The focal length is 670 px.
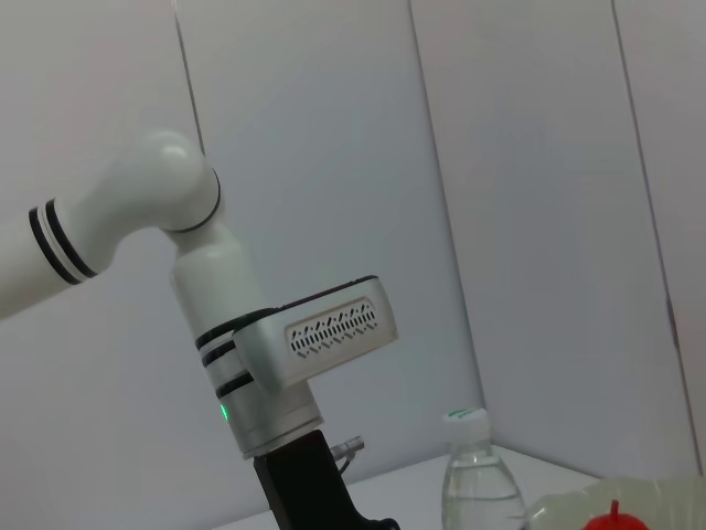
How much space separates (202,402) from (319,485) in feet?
1.681

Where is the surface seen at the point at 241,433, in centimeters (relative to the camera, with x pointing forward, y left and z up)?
(39.9, 7.1, -9.9)

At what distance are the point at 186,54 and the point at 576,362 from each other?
0.626 m

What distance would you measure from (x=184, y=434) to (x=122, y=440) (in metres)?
0.074

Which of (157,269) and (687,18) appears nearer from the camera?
(687,18)

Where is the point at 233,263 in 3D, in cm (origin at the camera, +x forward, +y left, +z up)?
(43.2, 8.2, 0.2)

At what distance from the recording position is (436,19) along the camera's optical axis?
3.064ft

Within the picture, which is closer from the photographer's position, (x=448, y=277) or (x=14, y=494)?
(x=14, y=494)

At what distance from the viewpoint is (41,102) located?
32.14 inches

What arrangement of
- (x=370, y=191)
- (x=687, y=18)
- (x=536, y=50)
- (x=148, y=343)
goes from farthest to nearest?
(x=370, y=191), (x=148, y=343), (x=536, y=50), (x=687, y=18)

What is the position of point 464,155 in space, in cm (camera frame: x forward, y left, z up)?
(93.2, -14.6, 15.6)

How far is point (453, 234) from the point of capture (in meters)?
1.002

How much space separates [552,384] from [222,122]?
54.8 centimetres

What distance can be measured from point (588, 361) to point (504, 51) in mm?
378

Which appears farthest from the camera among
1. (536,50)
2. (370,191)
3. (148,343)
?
(370,191)

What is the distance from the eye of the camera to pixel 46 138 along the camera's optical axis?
81.7cm

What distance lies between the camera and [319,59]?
94.7cm

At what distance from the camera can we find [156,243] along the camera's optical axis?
2.817ft

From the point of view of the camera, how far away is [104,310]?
2.735 feet

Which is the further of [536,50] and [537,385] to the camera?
[537,385]

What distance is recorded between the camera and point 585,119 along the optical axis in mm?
698

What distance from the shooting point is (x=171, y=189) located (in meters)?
0.407

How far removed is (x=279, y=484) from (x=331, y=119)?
0.654m
